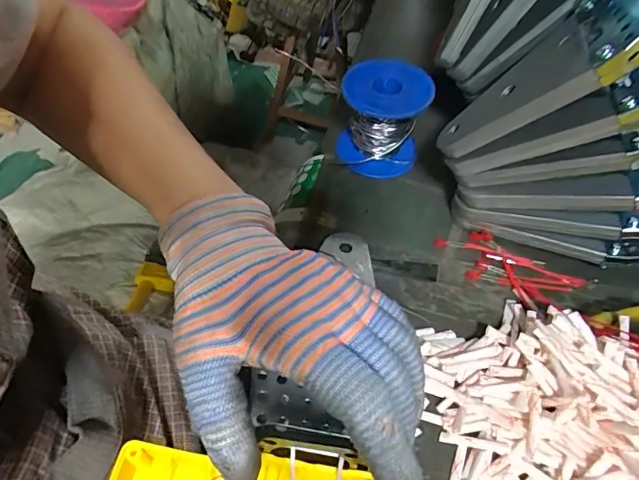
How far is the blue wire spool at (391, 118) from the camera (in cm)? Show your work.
Edges: (384, 58), (384, 178)
Actual size ≈ 9.1 cm
Size in the image = 178 - 58 = 120 px
Focal length ≈ 450 px
Depth = focal length × actual size / size in the image = 450 × 9.1 / 120 = 34.1 cm
